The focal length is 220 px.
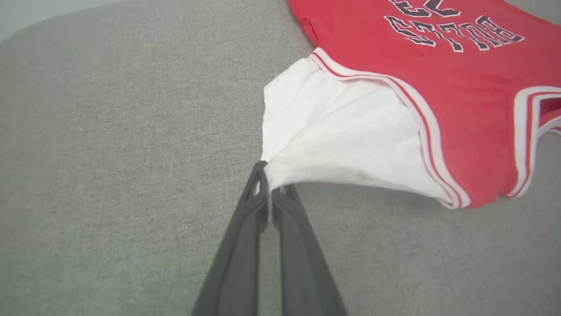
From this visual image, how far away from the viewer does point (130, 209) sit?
0.140m

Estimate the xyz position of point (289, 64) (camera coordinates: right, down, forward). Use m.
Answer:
(0.009, -0.085, 0.209)

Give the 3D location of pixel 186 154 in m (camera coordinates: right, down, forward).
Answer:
(-0.070, 0.002, 0.160)

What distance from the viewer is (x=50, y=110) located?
0.183 metres

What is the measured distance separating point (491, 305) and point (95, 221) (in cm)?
26.4

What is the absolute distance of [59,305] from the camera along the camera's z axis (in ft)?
0.378

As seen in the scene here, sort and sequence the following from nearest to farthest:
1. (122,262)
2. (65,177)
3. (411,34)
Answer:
(122,262)
(65,177)
(411,34)

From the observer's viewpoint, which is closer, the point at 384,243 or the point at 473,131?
the point at 384,243

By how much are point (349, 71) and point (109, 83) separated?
22.4 centimetres

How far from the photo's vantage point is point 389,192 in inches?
5.99

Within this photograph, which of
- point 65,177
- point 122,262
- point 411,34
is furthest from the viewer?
point 411,34

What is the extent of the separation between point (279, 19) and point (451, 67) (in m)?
0.192

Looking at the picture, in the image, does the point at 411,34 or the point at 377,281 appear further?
the point at 411,34

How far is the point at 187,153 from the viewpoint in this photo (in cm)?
16.0

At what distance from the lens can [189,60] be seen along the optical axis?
0.212 meters

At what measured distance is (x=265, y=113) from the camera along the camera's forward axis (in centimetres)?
17.4

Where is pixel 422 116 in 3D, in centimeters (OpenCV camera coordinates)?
(10.3, -2.5, 15.4)

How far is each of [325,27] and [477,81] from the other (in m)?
0.159

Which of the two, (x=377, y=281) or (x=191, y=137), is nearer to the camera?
(x=377, y=281)

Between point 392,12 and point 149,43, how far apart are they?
0.941ft

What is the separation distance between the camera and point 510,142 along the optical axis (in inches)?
6.34

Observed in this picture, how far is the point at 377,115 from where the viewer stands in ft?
0.489

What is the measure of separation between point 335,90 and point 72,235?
0.702 feet
